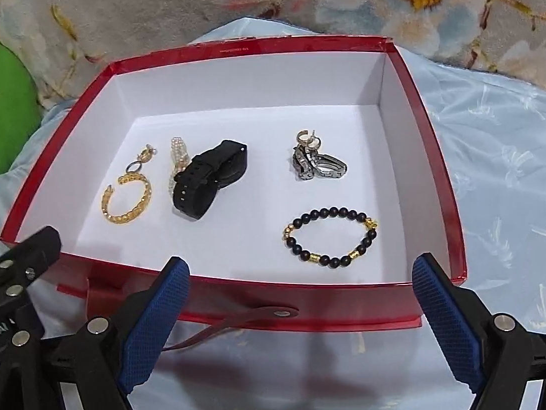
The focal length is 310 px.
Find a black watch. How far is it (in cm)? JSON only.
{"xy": [211, 185], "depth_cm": 26.6}
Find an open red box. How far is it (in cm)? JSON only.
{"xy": [443, 172], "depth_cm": 17.3}
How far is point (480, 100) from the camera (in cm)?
32.5
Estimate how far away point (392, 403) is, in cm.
15.8
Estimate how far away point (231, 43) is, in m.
0.292
